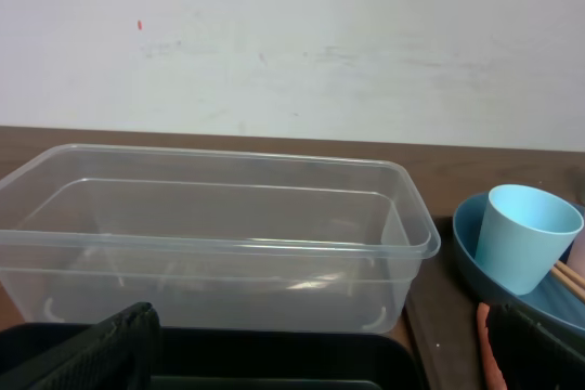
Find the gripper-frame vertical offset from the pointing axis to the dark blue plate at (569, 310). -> 16.1 cm down
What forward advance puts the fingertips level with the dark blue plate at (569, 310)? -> ~16.9 cm
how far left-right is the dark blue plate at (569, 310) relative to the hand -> 22.5 cm to the right
